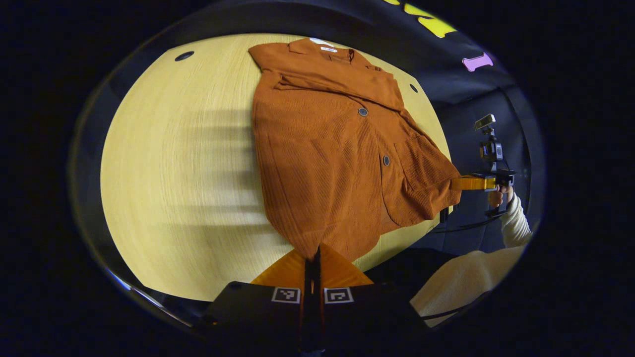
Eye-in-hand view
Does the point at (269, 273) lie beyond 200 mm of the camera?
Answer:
no
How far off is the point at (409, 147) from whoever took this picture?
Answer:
Around 34.9 cm.
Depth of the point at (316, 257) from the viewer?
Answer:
That's 11.1 cm.
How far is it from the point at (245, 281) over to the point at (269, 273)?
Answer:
Around 17.4 cm.
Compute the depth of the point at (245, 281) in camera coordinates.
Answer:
I'd estimate 18.9 cm.
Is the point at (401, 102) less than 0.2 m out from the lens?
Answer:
no
